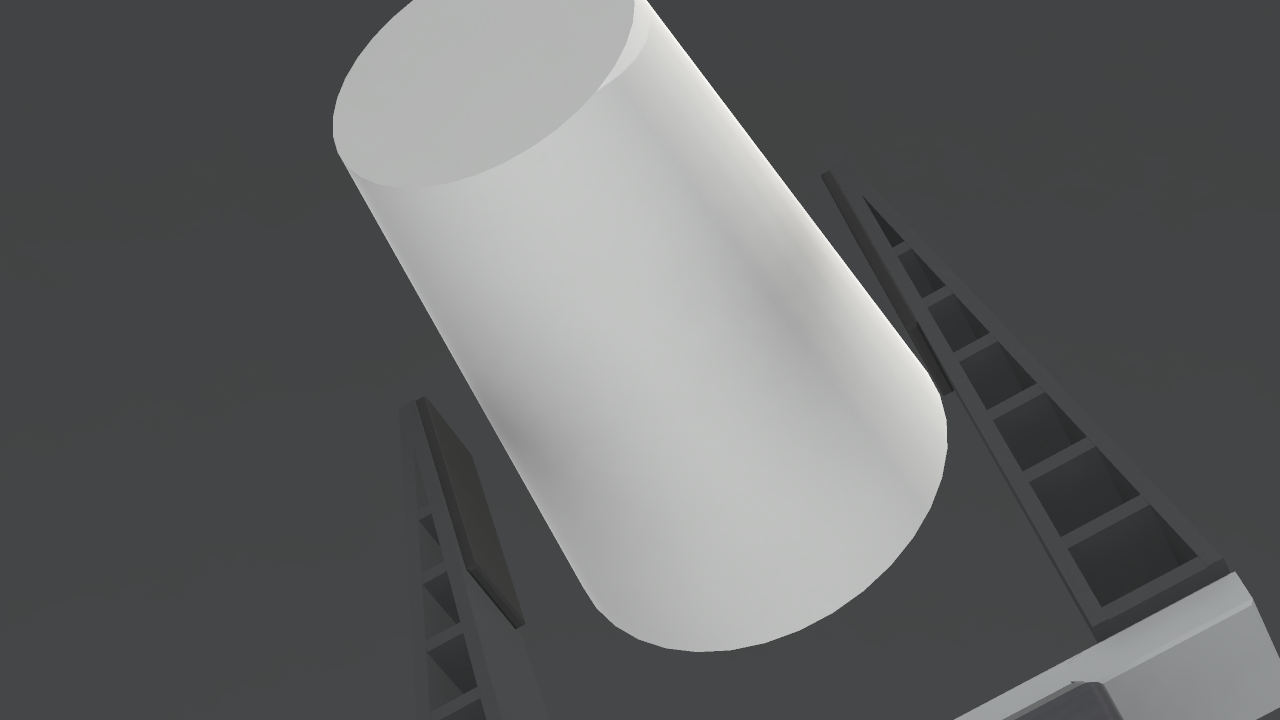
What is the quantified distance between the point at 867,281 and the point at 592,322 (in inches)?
66.60

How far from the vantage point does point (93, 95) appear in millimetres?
2295

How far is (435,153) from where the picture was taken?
1.208 feet

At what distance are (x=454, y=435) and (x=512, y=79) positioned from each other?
71 mm

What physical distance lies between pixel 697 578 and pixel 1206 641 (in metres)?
0.124

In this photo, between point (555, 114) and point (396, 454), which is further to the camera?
point (396, 454)

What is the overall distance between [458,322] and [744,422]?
0.164 ft

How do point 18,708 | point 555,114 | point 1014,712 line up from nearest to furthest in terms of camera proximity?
point 1014,712 → point 555,114 → point 18,708

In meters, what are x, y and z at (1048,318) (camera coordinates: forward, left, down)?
(2.016, -0.342, -0.035)

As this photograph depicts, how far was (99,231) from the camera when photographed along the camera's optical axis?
211.7cm

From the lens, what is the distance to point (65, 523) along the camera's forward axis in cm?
181.5

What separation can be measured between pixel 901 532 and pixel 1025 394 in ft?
0.277

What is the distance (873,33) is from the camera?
2.385 meters

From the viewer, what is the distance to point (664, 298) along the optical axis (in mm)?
380

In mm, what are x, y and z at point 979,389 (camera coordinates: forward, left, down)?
(360, -51, 4)

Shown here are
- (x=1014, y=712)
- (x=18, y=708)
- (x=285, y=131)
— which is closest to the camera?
(x=1014, y=712)

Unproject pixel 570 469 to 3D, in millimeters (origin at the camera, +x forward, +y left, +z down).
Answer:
(404, 12, 18)

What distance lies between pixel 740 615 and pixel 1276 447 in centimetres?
153.9

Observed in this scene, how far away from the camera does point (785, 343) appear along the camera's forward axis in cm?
39.7

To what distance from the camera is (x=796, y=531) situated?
41.2 centimetres

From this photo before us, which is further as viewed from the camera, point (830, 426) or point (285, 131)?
point (285, 131)

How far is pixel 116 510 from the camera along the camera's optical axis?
5.994ft

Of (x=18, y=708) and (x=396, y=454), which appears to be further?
(x=396, y=454)
